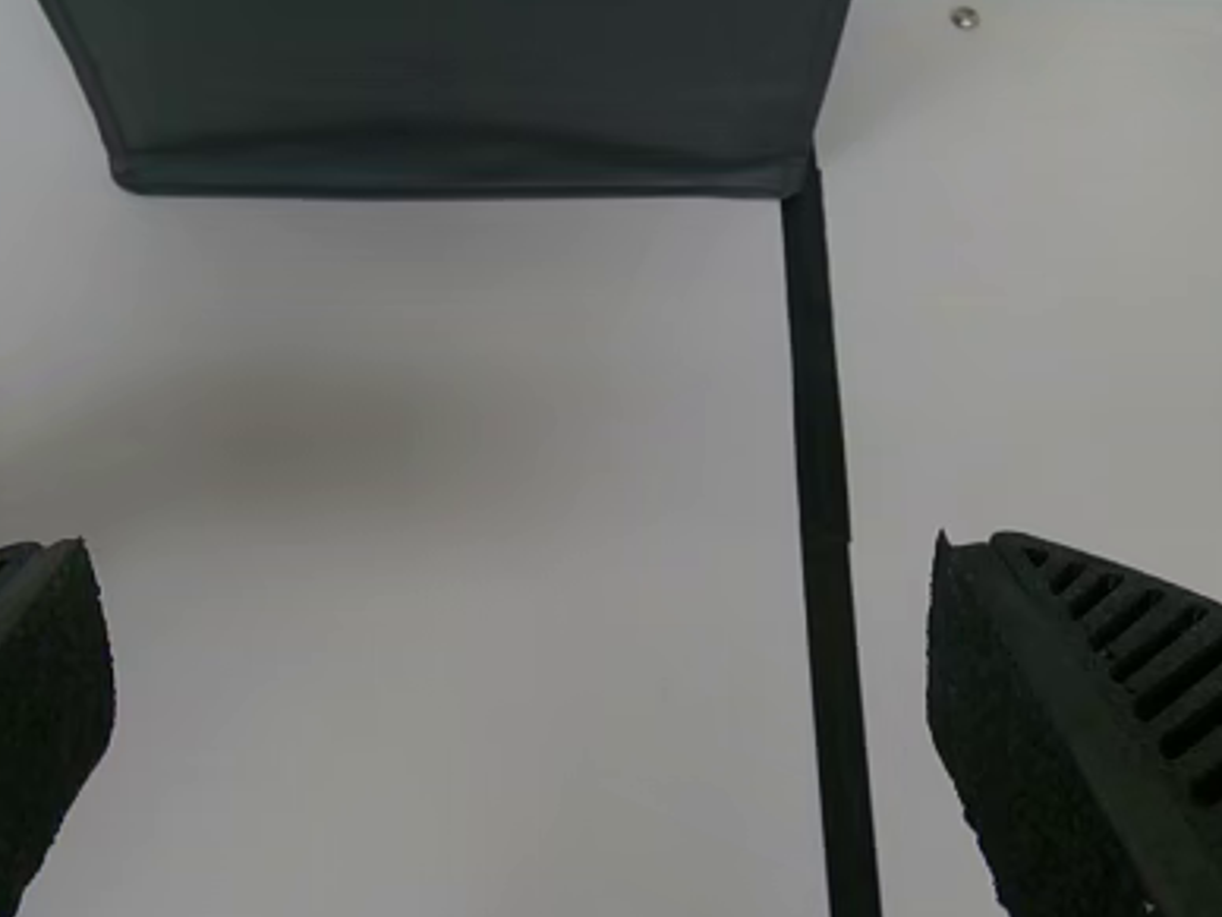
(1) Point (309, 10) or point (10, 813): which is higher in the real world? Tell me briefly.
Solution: Point (10, 813) is higher.
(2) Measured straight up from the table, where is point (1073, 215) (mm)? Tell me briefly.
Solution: It's 0 mm up.
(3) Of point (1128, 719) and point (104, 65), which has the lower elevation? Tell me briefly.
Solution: It's point (104, 65).
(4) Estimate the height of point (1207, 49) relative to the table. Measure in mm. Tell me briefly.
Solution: It's 0 mm up.
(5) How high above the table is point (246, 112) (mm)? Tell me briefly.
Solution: Its height is 46 mm.
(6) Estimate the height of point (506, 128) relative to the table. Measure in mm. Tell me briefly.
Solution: Its height is 41 mm.
